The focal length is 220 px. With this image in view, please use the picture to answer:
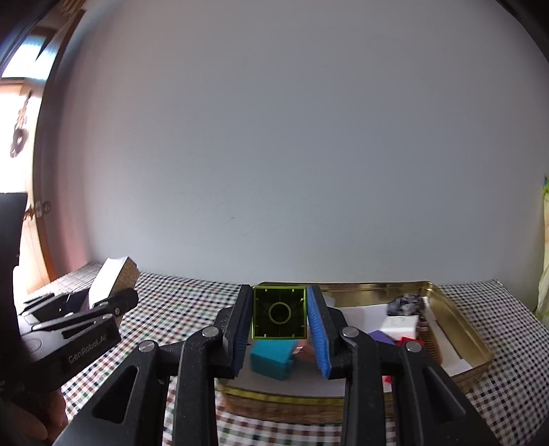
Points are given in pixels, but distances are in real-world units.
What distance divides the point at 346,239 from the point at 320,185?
105 mm

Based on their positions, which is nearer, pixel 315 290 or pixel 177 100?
pixel 315 290

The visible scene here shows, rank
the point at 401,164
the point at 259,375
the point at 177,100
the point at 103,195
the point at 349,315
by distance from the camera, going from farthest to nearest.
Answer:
the point at 103,195
the point at 177,100
the point at 401,164
the point at 349,315
the point at 259,375

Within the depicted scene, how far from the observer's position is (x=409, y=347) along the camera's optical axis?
60 mm

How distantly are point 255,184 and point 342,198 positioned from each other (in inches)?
6.01

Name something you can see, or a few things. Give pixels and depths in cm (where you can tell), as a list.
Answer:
- gold tin (460, 330)
- lime-green block (279, 313): 11.1 cm

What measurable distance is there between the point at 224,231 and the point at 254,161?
143mm

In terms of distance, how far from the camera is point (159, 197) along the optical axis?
419mm

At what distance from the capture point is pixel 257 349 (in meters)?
0.189

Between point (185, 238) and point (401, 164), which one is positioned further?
point (185, 238)

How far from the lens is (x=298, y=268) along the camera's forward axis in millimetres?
389

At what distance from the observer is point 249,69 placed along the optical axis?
12.77 inches

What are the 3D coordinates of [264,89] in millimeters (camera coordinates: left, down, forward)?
(19, -238, 331)

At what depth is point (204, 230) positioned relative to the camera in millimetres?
412

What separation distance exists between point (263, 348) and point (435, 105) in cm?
47.2

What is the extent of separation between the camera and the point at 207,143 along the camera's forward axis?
14.72 inches

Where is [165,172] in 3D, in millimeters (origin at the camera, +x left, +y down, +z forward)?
(229, -109, 404)

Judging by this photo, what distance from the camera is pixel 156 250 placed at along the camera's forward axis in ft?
1.469
